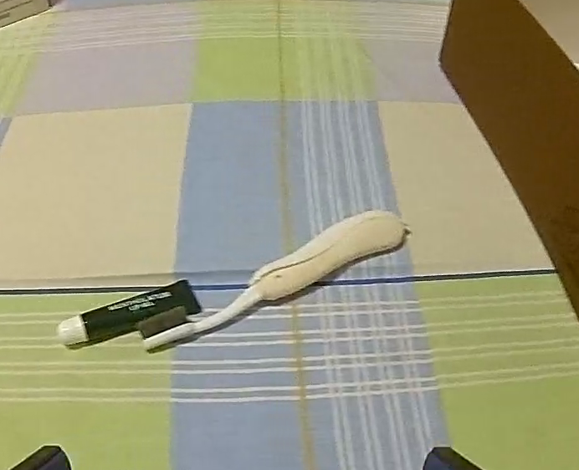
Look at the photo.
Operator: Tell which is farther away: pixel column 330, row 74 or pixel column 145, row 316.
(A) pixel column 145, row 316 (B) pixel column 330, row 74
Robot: B
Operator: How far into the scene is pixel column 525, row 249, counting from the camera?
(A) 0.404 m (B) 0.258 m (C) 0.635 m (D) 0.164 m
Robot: A
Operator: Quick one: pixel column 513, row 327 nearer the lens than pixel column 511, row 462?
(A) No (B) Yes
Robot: A
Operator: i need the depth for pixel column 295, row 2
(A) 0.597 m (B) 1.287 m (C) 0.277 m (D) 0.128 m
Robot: A
